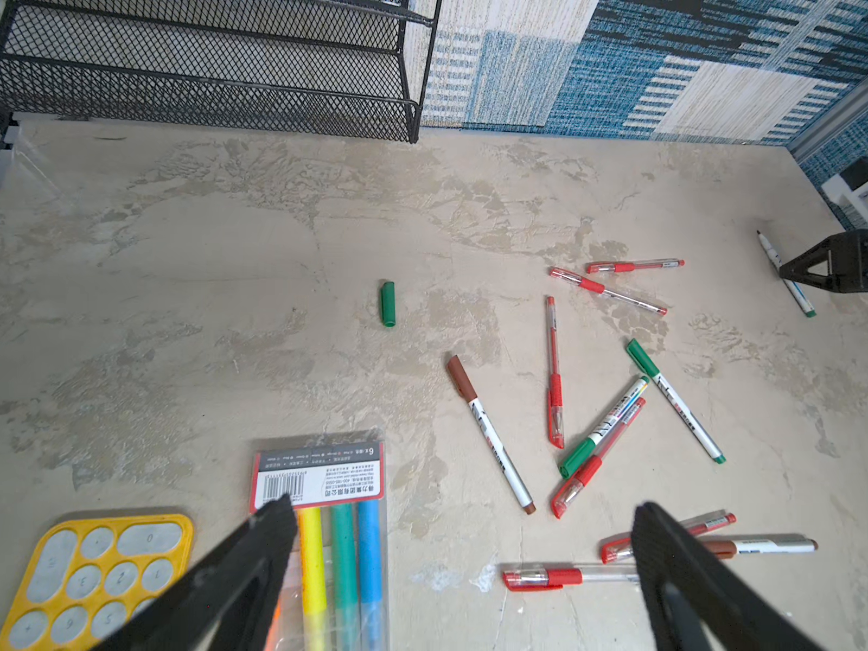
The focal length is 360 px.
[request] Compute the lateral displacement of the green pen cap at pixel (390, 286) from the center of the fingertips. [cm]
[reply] 7.3 cm left
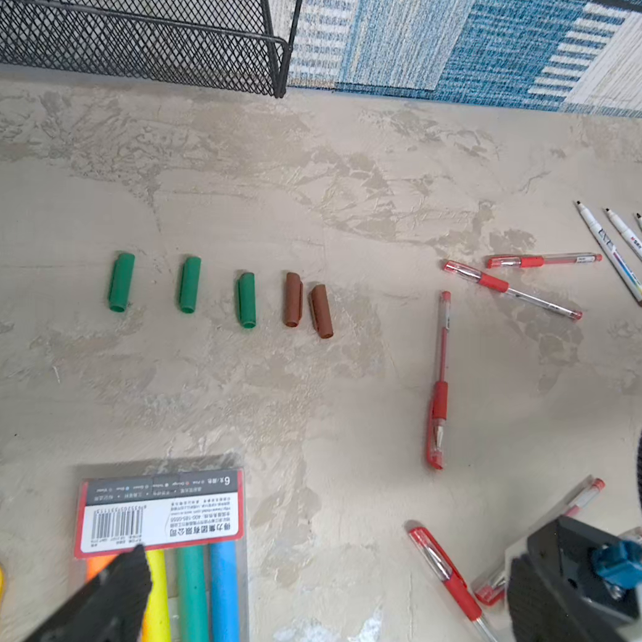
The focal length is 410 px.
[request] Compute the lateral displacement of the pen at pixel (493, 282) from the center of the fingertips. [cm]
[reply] 15.3 cm right
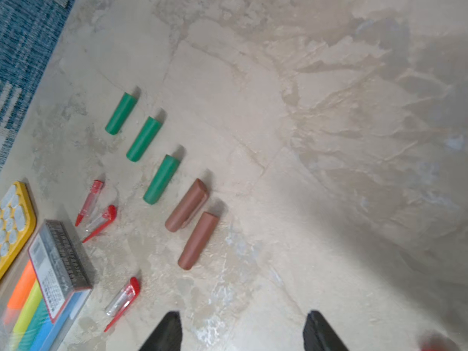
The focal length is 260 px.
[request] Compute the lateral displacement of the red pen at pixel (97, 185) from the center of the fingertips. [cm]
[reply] 14.8 cm left
